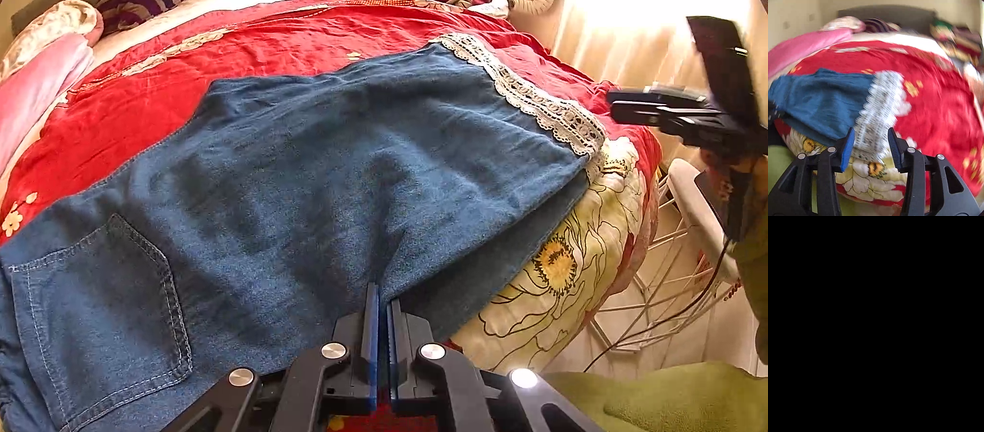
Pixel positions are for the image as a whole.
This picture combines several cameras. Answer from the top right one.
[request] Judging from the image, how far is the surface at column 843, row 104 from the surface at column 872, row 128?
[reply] 87 mm
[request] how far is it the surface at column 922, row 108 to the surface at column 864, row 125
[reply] 131 mm
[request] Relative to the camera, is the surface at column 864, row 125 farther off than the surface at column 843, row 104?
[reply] no
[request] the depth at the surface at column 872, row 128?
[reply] 181 mm
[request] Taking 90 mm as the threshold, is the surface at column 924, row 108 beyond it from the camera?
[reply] yes
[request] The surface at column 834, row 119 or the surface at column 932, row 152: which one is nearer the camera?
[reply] the surface at column 932, row 152
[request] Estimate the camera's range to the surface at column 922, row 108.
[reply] 212 mm
